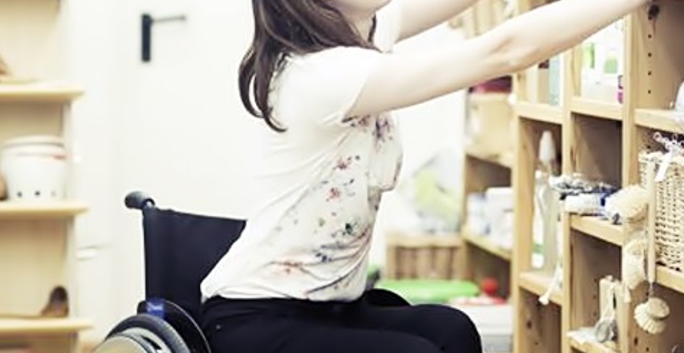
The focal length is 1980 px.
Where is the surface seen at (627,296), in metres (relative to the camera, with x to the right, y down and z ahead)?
(0.54, 0.23, 3.74)

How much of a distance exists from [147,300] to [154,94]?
2806 mm

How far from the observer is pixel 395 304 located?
3.58m

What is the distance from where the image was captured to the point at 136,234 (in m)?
6.17

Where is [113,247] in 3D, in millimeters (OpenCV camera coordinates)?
(-696, 214, 6048)

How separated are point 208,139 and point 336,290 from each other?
2902 mm

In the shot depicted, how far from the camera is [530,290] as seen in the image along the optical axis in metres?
4.49

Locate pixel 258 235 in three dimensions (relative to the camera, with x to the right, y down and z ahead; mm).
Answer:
(-144, 102, 3432)

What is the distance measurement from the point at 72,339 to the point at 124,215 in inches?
42.9

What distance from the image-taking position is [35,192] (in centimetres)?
500

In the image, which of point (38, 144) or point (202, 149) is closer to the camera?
point (38, 144)

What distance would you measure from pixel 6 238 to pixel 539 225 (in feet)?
4.65

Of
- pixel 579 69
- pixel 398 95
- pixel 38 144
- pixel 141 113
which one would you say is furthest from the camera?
pixel 141 113

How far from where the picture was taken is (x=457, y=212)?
19.4 feet

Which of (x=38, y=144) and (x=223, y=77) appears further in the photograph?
(x=223, y=77)

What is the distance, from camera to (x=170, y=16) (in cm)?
621

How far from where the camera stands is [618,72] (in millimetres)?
3872

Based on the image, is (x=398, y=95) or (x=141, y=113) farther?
(x=141, y=113)

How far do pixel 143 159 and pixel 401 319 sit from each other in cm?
295

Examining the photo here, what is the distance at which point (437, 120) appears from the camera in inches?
252

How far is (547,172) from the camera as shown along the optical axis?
4508mm

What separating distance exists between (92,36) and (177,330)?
2.72 meters

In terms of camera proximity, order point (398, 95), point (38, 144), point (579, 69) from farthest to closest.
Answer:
point (38, 144) > point (579, 69) > point (398, 95)
